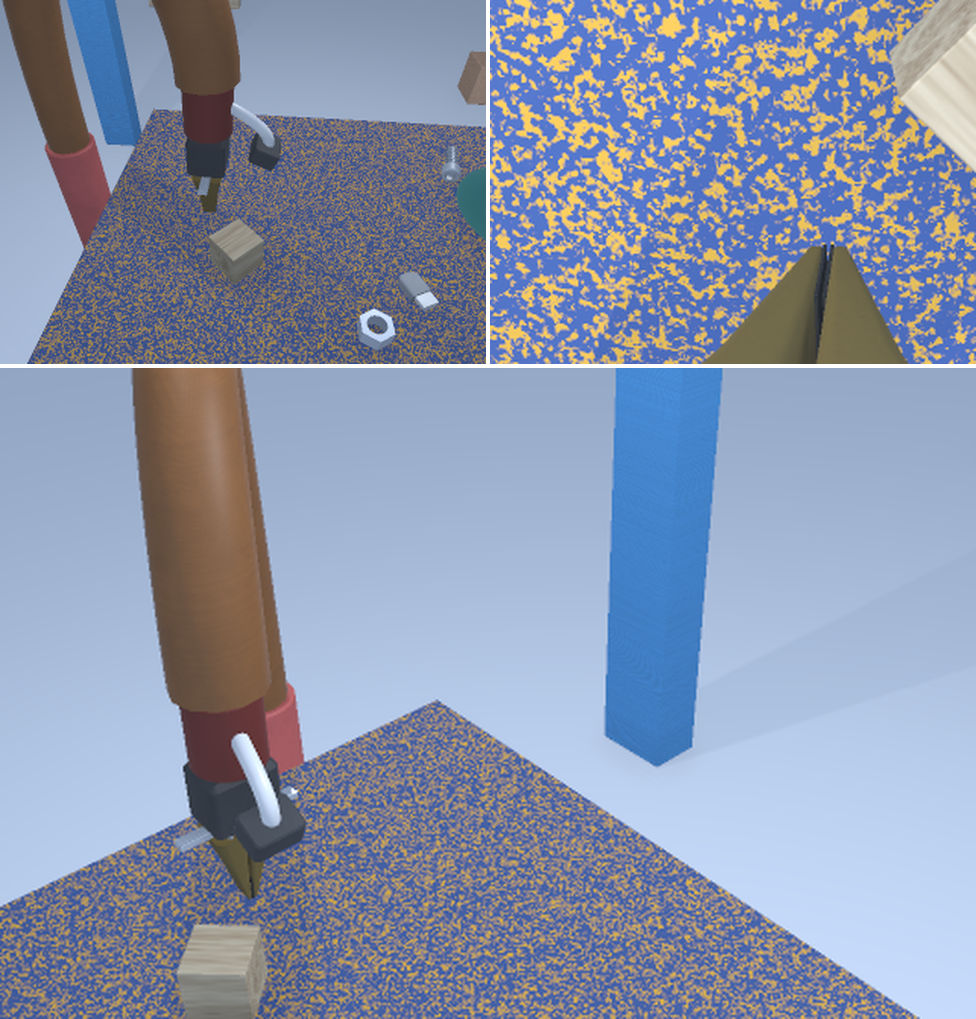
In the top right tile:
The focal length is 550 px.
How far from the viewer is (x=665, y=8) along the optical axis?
16.0cm

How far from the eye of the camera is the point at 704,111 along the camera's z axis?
0.170m

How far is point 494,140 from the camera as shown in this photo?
0.190 metres

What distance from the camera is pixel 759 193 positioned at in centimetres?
17.7

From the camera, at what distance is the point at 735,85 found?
0.540ft

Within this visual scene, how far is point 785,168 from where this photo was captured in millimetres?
171

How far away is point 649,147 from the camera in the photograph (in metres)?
0.179

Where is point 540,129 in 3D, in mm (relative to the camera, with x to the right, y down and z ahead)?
(-56, -16, 185)

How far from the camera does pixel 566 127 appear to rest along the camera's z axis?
0.183 m

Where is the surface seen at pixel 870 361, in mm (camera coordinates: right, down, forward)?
(20, 27, 79)

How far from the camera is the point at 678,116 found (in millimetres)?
173
